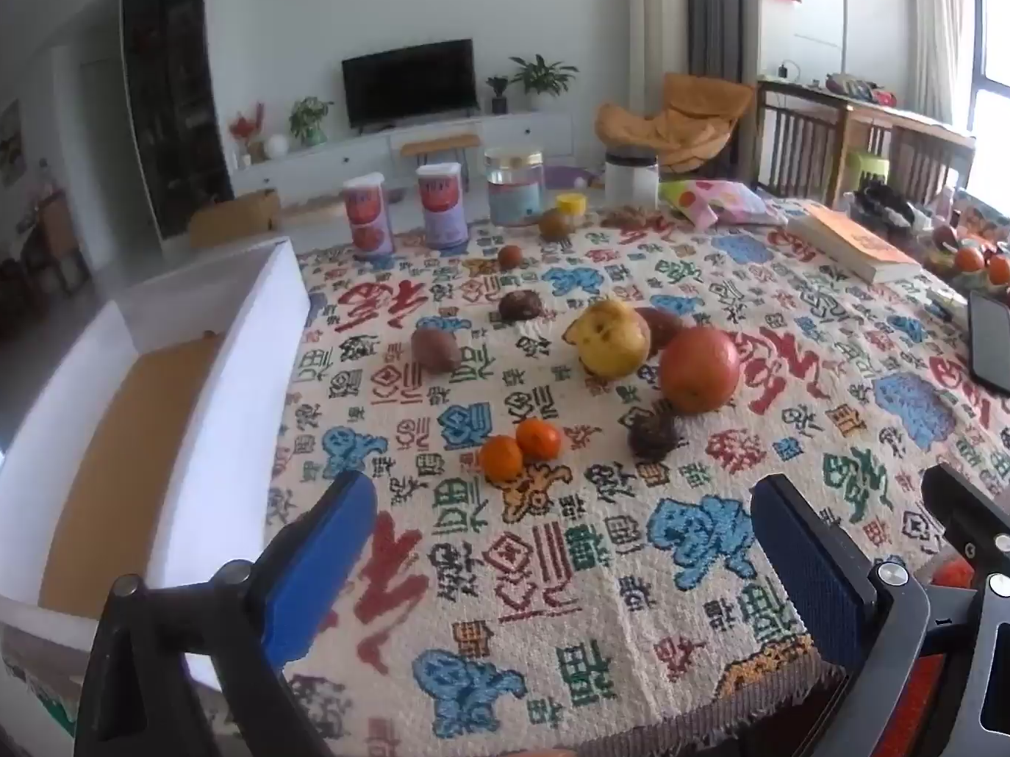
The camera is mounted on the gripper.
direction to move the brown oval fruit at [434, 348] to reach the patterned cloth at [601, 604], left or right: right
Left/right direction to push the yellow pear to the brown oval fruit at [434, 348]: left.
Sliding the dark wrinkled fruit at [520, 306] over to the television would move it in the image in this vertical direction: up.
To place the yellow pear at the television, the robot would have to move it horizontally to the left in the image.
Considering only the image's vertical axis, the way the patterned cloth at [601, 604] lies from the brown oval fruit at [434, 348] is down.
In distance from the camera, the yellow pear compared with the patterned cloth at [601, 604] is farther.
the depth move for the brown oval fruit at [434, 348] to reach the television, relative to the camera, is farther
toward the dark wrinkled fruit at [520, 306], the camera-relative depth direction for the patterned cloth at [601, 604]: farther
